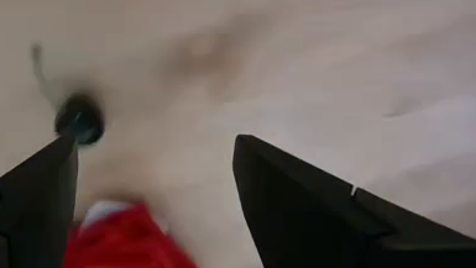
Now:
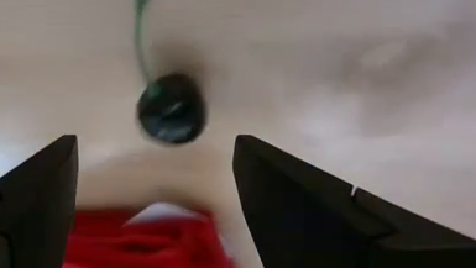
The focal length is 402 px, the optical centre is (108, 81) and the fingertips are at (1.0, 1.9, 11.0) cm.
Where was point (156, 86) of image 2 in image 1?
[63, 108]
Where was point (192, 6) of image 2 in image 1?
[70, 46]
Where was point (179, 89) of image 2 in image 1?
[80, 105]
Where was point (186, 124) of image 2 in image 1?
[88, 127]
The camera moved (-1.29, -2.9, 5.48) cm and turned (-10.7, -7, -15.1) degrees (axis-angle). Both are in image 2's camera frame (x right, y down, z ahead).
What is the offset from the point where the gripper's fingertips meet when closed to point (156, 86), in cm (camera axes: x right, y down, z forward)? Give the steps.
Match in image 1: (63, 108)
Lens distortion: small
With the camera's turn undone = (63, 108) rotated by (10.7, 7, 15.1) degrees = (116, 27)
Disparity in y = 27 - 86 = -59 px
Pixels from centre = 27 - 81 = -54 px
Depth = (focal length * move down - pixels from centre * move ahead) / disparity = (402 * (-2.9) - (-54) * 5.48) / (-59) = (-1165.8 - (-295.92)) / (-59) = -869.88 / (-59) = 14.7 cm
Right of the camera = (x - centre x) * depth / focal length = (156 - 108) * 14.7 / 402 = 1.8 cm
Down from the camera = (y - centre y) * depth / focal length = (86 - 81) * 14.7 / 402 = 0.2 cm
Offset = (right, down, depth) - fingertips = (1.8, 0.2, 14.7) - (1.0, 1.9, 11.0) = (0.8, -1.7, 3.7) cm
Is that point where the fingertips would close? no
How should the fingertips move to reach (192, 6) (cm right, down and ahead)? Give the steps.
Match in image 1: (70, 46)
Lens distortion: small
With the camera's turn undone = (70, 46) rotated by (10.7, 7, 15.1) degrees = (139, -33)
Disparity in x = 139 - 192 = -53 px
Pixels from centre = 139 - 108 = 31 px
Depth = (focal length * move right - pixels from centre * move ahead) / disparity = (402 * (-1.29) - 31 * 5.48) / (-53) = (-518.58 - 169.88) / (-53) = -688.46 / (-53) = 13.0 cm
Right of the camera = (x - centre x) * depth / focal length = (192 - 108) * 13.0 / 402 = 2.7 cm
Down from the camera = (y - centre y) * depth / focal length = (6 - 81) * 13.0 / 402 = -2.4 cm
Offset = (right, down, depth) - fingertips = (2.7, -2.4, 13.0) - (1.0, 1.9, 11.0) = (1.7, -4.3, 2.0) cm
Is that point where the fingertips would close? no
